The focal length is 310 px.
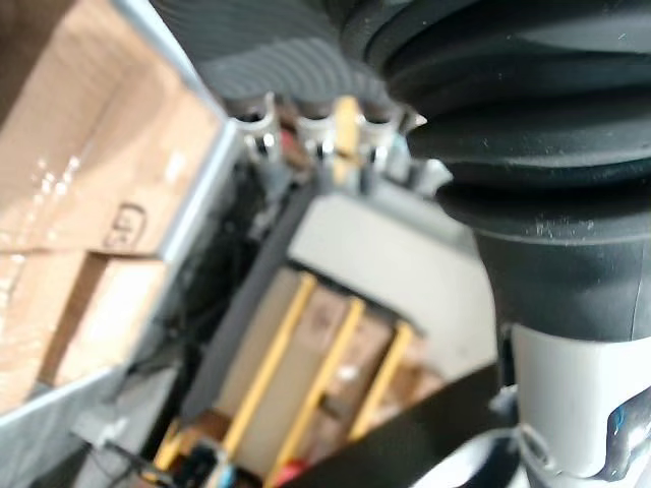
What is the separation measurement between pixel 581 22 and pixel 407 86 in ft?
0.097

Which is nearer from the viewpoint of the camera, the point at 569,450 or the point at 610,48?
the point at 610,48

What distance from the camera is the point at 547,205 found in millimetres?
59

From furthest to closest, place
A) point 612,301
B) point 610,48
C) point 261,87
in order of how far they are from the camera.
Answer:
1. point 261,87
2. point 612,301
3. point 610,48

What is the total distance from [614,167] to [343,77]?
6.6 centimetres

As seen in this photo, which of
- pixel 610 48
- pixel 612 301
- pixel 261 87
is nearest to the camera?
pixel 610 48

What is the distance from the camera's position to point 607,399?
72 millimetres

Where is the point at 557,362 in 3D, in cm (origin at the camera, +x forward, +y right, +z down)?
(7.5, 5.4, 2.7)

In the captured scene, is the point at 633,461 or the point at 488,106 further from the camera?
the point at 633,461

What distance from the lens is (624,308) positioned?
64 mm

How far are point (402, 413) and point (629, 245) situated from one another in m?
0.168

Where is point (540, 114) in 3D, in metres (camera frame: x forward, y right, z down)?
(0.050, 0.034, -0.023)

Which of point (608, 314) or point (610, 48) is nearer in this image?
point (610, 48)

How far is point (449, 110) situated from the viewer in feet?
0.209

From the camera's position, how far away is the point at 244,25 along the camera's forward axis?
6.8 centimetres

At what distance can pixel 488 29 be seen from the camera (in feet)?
0.157

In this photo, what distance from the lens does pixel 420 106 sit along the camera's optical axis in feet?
0.223

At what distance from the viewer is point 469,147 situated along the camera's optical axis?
59 millimetres

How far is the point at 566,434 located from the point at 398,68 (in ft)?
0.325

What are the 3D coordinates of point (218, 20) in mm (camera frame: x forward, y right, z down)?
(69, -27, -53)

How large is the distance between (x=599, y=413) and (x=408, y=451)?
0.122 meters

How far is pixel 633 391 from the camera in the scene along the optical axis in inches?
2.76
